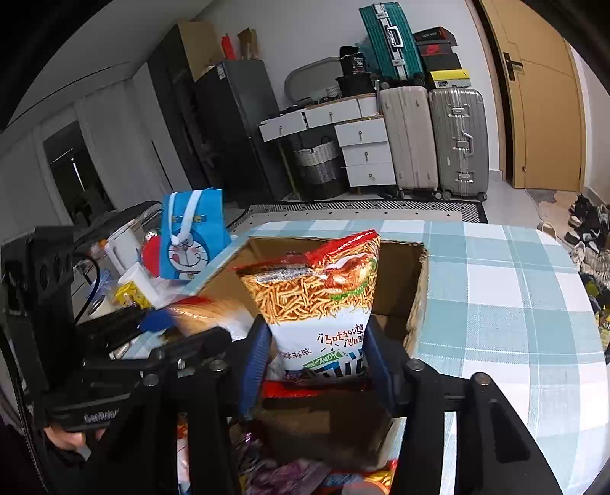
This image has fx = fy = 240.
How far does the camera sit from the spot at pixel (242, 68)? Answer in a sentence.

The spot at pixel (242, 68) sits 171.7 cm from the camera.

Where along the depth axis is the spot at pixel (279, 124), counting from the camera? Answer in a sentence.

Seen from the camera, the spot at pixel (279, 124) lies at a depth of 197.0 cm.

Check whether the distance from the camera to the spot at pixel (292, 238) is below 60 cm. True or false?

true

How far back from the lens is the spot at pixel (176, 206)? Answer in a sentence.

The camera is separated from the spot at pixel (176, 206) by 56.0 cm.

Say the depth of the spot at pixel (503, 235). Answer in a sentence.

The spot at pixel (503, 235) sits 32.2 cm from the camera.

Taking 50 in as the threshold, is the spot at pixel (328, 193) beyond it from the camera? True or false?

true

